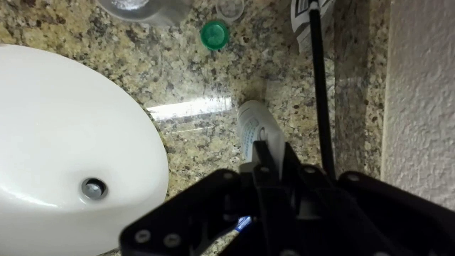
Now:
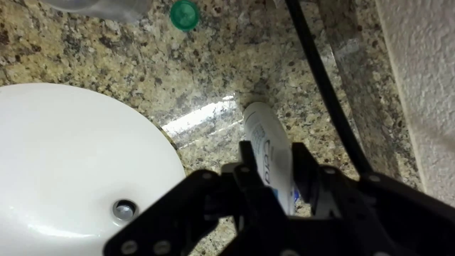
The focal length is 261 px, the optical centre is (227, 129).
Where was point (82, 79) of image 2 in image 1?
[97, 62]
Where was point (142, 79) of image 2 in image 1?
[155, 80]
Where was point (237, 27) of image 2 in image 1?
[258, 60]
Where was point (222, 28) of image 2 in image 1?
[245, 57]
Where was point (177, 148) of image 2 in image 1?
[169, 152]
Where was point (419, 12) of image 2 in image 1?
[420, 112]
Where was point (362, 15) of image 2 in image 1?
[371, 93]
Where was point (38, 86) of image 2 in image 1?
[50, 56]
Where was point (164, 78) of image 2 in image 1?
[177, 85]
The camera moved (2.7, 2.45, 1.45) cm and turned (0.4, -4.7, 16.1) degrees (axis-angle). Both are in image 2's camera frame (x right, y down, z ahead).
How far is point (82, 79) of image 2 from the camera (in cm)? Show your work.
In image 1: (97, 62)
Lens distortion: small
With the camera's turn undone = (97, 62) rotated by (-0.4, 4.7, -16.1) degrees = (110, 101)
Parallax in x = 110 - 82 = 28 px
Pixels from centre = 110 - 227 = -117 px
Depth = (focal length * move right - pixels from centre * move ahead) / parallax = (261 * 2.7 - (-117) * 1.45) / 28 = (704.7 - (-169.65)) / 28 = 874.35 / 28 = 31.2 cm
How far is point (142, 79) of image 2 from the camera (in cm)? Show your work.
In image 1: (155, 80)
Lens distortion: small
With the camera's turn undone = (155, 80) rotated by (-0.4, 4.7, -16.1) degrees = (167, 101)
Parallax in x = 167 - 142 = 25 px
Pixels from centre = 167 - 227 = -60 px
Depth = (focal length * move right - pixels from centre * move ahead) / parallax = (261 * 2.7 - (-60) * 1.45) / 25 = (704.7 - (-87)) / 25 = 791.7 / 25 = 31.7 cm
